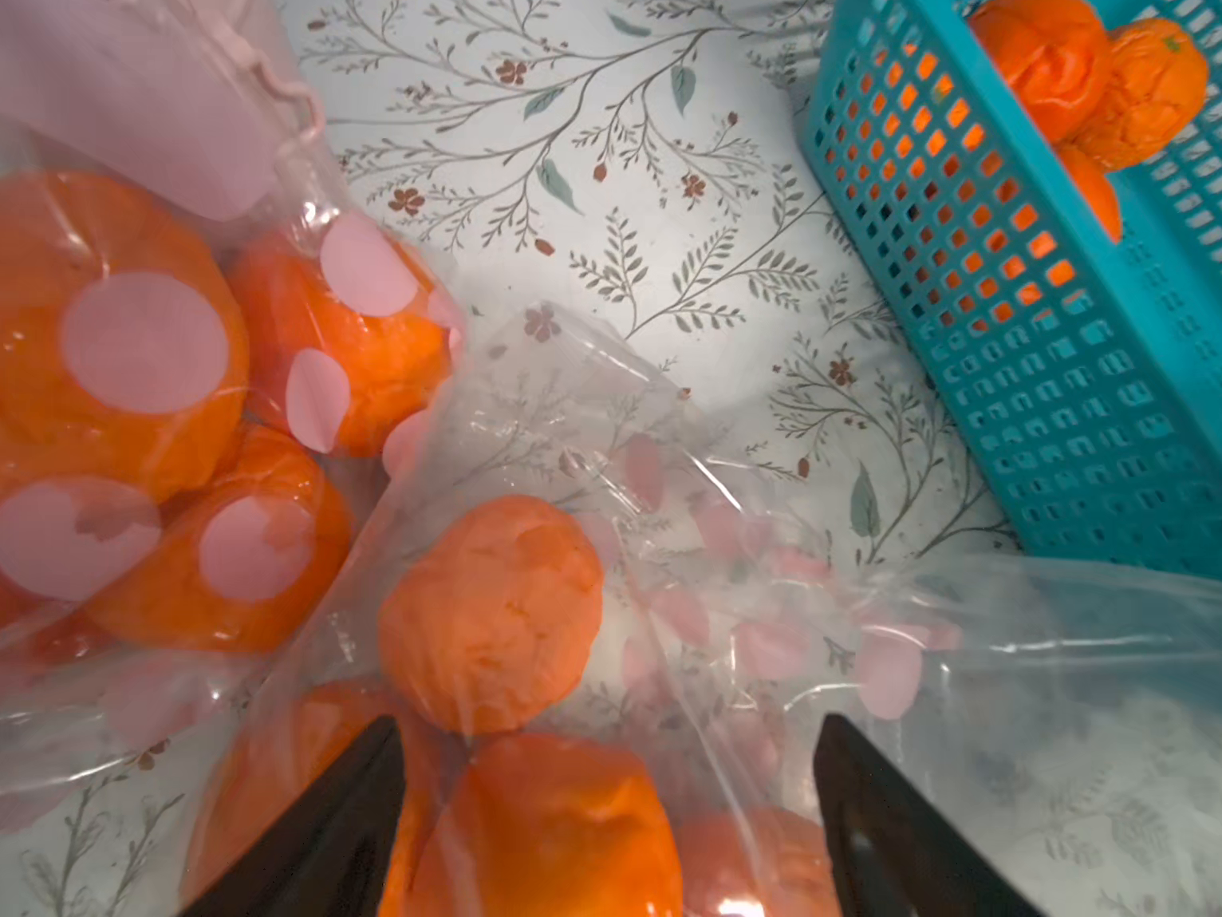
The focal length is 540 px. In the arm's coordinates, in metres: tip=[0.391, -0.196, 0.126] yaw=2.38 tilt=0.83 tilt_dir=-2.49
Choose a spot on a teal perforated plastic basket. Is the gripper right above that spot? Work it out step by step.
Teal perforated plastic basket: at (1151, 373)
Going straight down, the gripper lands at: (567, 703)
Error right in the image ≈ 0.158 m
Error up in the image ≈ 0.083 m
Image right, in the arm's axes = (cos(yaw), sin(yaw)) = (cos(2.38), sin(2.38)) = (-0.724, 0.690)
Image up, in the arm's axes = (-sin(yaw), cos(yaw)) = (-0.690, -0.724)
Move = error right × image right + error up × image up = 0.158 × (-0.724, 0.690) + 0.083 × (-0.690, -0.724) = (-0.172, 0.049) m
Target = tip + move = (0.391, -0.196) + (-0.172, 0.049) = (0.219, -0.147) m
Distance to move = √((-0.172)² + 0.049²) = 0.179 m
Lined up (within 0.02 m)? 0.179 ≥ 0.02, so no
